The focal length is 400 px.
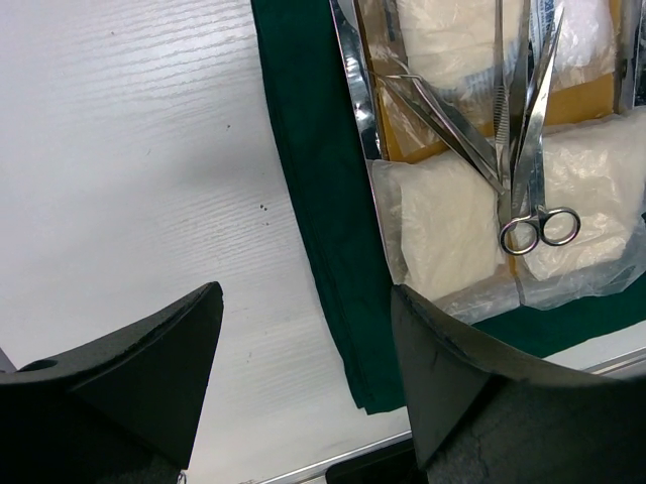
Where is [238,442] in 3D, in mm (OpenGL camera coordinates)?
(-66, -157, -315)

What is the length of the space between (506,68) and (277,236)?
165mm

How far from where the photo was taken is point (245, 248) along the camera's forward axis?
0.253m

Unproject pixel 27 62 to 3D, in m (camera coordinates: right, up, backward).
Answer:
(-0.146, 0.092, -0.195)

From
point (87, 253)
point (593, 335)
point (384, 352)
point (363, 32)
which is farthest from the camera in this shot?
point (593, 335)

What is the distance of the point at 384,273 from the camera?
26.9 centimetres

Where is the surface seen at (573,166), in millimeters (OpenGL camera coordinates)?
(160, 50, -248)

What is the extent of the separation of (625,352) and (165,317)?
16.16 inches

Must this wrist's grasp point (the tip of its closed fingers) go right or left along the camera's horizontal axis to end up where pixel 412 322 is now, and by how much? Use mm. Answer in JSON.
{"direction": "right", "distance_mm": 32}

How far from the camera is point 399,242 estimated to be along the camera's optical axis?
24.5 centimetres

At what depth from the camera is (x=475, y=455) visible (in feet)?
0.231

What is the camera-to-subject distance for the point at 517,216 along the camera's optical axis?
26.0cm

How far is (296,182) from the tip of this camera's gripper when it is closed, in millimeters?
104

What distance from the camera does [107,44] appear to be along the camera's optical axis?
0.199 m

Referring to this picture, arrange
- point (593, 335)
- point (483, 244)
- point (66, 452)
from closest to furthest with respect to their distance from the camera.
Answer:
point (66, 452) < point (483, 244) < point (593, 335)

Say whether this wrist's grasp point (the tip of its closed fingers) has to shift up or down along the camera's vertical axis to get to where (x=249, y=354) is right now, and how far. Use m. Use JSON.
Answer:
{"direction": "down", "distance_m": 0.060}

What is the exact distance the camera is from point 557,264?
0.902 ft

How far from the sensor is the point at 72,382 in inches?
2.41

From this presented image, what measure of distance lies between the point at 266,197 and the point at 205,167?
0.040 m

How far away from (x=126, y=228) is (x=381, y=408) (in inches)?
9.12

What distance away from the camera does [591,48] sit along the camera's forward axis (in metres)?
0.225

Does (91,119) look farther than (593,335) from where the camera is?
No

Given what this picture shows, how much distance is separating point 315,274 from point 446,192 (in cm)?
9.8

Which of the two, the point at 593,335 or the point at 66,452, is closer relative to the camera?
the point at 66,452

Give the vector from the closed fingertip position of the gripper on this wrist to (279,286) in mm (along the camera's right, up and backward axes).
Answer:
(-23, -10, -119)
